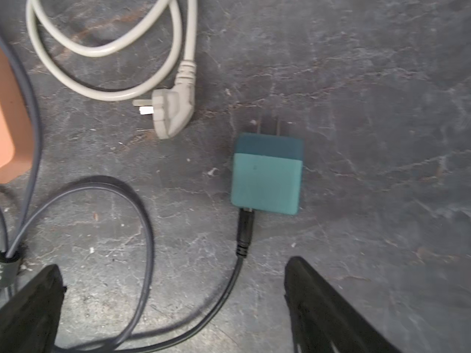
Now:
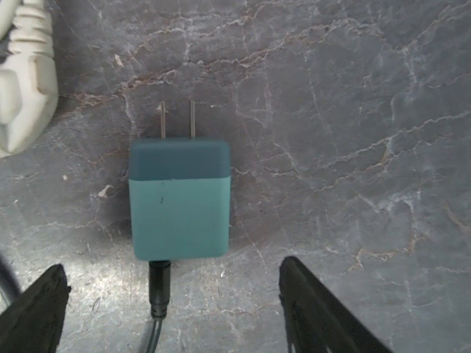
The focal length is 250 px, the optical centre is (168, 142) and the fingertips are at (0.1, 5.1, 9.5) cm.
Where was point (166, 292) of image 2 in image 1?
[249, 235]
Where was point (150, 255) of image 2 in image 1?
[244, 204]
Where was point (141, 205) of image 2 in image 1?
[241, 169]
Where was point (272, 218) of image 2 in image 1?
[336, 207]
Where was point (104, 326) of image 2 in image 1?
[203, 266]
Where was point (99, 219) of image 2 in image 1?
[207, 189]
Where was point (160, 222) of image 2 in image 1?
[252, 182]
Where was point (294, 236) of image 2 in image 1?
[355, 225]
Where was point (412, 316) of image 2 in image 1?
out of view
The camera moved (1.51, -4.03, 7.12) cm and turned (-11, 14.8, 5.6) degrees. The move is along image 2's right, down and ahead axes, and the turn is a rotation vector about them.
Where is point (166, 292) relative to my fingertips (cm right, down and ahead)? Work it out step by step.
In image 1: (249, 235)
Lens distortion: small
Without the rotation = (249, 235) rotated by (11, -14.8, -5.6) degrees = (185, 176)
Disparity in y = 176 - 292 = -116 px
Pixels from centre = 176 - 142 = 34 px
Depth = (focal length × move down - pixels from centre × move ahead) / disparity = (250 × (-4.03) - 34 × 7.12) / (-116) = (-1007.5 - 242.08) / (-116) = -1249.58 / (-116) = 10.8 cm
Right of the camera ≈ -0.1 cm
Down from the camera ≈ 6.0 cm
From the fingertips = (right, down, depth) - fingertips = (-0.1, 6.0, 10.8) - (0.1, 5.1, 9.5) = (-0.2, 0.9, 1.3) cm
Would closing now pinch that exact spot? maybe
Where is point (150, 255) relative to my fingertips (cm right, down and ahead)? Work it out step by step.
In image 1: (244, 204)
Lens distortion: small
Without the rotation = (244, 204) rotated by (11, -14.8, -5.6) degrees = (179, 149)
Disparity in y = 149 - 255 = -106 px
Pixels from centre = 149 - 142 = 7 px
Depth = (focal length × move down - pixels from centre × move ahead) / disparity = (250 × (-4.03) - 7 × 7.12) / (-106) = (-1007.5 - 49.84) / (-106) = -1057.34 / (-106) = 10.0 cm
Right of the camera ≈ -0.7 cm
Down from the camera ≈ 4.2 cm
From the fingertips = (right, down, depth) - fingertips = (-0.7, 4.2, 10.0) - (0.1, 5.1, 9.5) = (-0.8, -0.9, 0.5) cm
Would closing now pinch that exact spot? maybe
